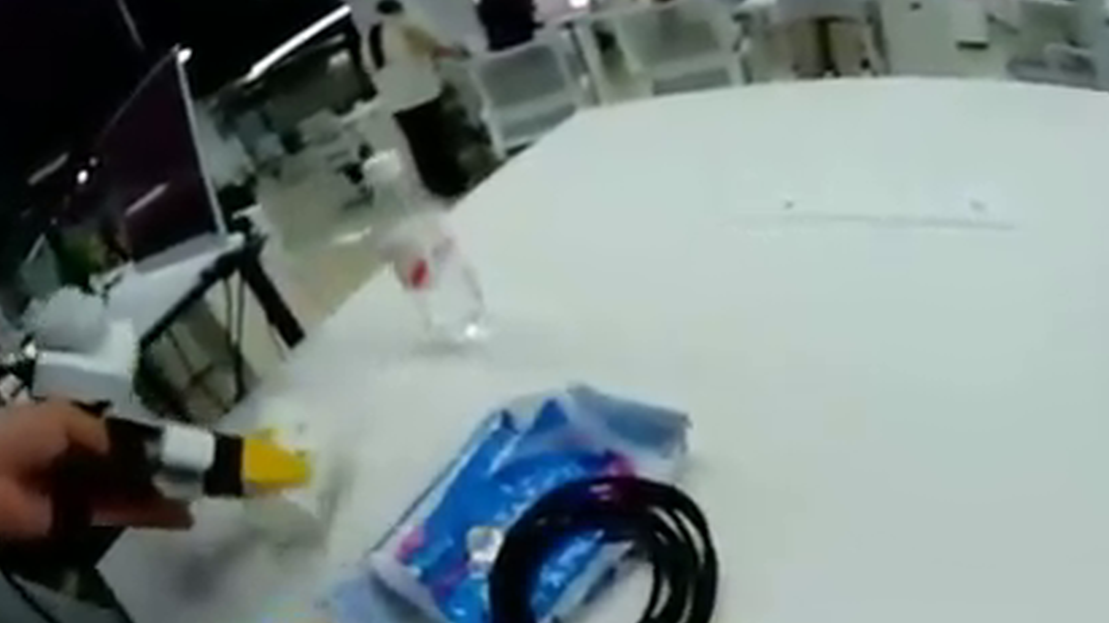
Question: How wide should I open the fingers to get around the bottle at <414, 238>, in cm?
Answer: That'd be about 6 cm.

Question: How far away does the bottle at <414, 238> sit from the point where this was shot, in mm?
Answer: Looks like 451 mm.

